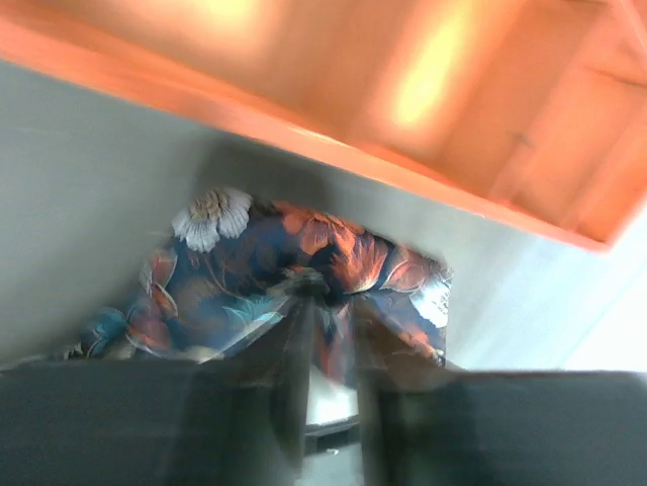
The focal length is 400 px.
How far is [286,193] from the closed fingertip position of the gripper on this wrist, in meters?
0.051

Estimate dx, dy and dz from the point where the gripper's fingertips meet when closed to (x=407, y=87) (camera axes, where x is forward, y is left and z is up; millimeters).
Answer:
(21, -33, 86)

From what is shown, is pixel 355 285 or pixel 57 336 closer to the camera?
pixel 355 285

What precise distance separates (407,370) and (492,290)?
0.294 m

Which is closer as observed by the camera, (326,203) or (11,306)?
(11,306)

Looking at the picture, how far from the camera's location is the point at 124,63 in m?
0.076

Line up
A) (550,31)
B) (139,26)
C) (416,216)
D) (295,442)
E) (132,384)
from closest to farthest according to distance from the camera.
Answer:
(132,384), (295,442), (139,26), (550,31), (416,216)

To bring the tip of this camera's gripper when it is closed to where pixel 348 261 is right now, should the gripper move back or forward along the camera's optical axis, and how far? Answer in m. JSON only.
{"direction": "back", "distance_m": 0.025}

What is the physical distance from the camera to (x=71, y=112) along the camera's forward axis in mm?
116

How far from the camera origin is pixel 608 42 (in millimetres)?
178

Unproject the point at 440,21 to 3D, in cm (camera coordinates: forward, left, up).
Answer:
(16.0, -4.6, 9.1)

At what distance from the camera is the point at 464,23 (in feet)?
0.549

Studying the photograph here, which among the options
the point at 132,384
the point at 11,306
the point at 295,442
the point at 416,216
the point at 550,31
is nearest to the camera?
the point at 132,384

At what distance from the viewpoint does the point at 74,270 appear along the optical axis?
0.141m

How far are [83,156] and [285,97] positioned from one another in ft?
0.229

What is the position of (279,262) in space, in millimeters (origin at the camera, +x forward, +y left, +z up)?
(130, 16, -6)

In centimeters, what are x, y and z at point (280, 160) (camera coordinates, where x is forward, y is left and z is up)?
(16.2, 2.0, 3.4)

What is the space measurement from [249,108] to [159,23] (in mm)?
47

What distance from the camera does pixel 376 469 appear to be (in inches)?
2.65

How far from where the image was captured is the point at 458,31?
0.551ft

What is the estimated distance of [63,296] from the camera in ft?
0.472

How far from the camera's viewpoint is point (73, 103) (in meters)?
0.115

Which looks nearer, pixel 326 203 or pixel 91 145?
pixel 91 145

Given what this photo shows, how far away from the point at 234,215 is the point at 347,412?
0.237 metres

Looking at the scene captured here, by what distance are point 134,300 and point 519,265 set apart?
11.99 inches

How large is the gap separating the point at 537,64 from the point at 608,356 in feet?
2.165

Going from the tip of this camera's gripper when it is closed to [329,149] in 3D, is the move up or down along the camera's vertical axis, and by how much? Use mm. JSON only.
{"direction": "up", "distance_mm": 45}
